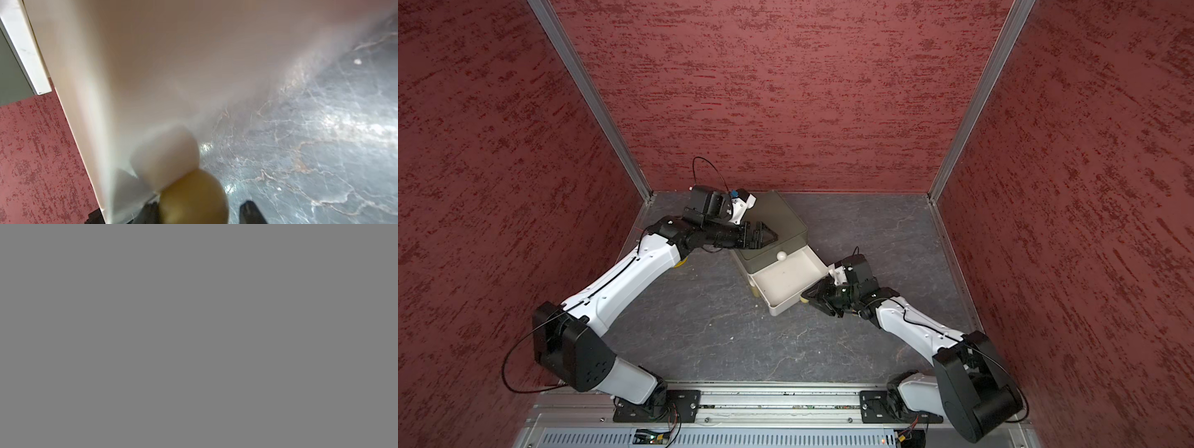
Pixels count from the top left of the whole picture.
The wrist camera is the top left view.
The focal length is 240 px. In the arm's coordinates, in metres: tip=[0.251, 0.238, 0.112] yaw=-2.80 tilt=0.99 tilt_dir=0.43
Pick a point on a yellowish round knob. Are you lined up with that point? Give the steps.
Yellowish round knob: at (193, 213)
Spot straight below the gripper: (196, 216)
Error right in the image ≈ 0.003 m
Error up in the image ≈ 0.009 m
Image right, in the arm's axes = (cos(yaw), sin(yaw)) = (cos(-2.80), sin(-2.80)) = (-0.942, -0.335)
Image up, in the arm's axes = (-sin(yaw), cos(yaw)) = (0.335, -0.942)
Move = error right · image right + error up · image up = 0.003 · (-0.942, -0.335) + 0.009 · (0.335, -0.942) = (0.000, -0.009) m
New position = tip + move = (0.251, 0.238) + (0.000, -0.009) = (0.251, 0.229) m
Distance to move = √(0.000² + (-0.009)²) = 0.009 m
Lined up (within 0.02 m)? 0.009 < 0.02, so yes
